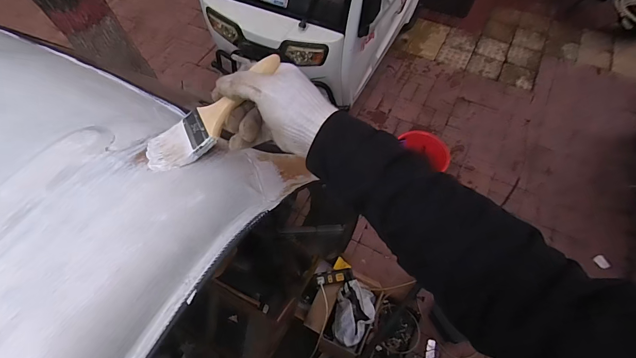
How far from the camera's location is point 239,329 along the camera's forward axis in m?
1.109

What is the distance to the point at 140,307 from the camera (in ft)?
1.039

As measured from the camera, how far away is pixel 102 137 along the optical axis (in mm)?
380

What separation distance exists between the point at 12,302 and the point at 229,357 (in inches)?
43.33

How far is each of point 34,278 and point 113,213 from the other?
3.20 inches

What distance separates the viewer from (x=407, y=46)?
2659 millimetres

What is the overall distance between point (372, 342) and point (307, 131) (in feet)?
5.096

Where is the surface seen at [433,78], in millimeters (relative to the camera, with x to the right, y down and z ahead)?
(860, -750, 2564)

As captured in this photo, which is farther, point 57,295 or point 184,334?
point 184,334

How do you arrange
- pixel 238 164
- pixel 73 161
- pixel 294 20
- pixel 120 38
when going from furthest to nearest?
pixel 294 20, pixel 120 38, pixel 238 164, pixel 73 161

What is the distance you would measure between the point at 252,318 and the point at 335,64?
1.303 m

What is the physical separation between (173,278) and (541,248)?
343 mm

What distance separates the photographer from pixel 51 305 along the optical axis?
0.285 metres

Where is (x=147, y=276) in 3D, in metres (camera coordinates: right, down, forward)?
(-0.165, 0.095, 0.324)

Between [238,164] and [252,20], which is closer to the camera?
[238,164]

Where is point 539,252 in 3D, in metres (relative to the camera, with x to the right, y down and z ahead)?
(0.189, 0.063, 0.294)

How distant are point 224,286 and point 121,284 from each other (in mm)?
812

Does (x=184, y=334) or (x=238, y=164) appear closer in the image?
(x=238, y=164)

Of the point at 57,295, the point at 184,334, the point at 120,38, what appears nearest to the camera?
the point at 57,295

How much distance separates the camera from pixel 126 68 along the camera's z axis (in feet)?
5.186

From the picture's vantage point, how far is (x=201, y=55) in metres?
2.623

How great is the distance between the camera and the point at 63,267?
298 mm

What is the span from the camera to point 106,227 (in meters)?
0.323
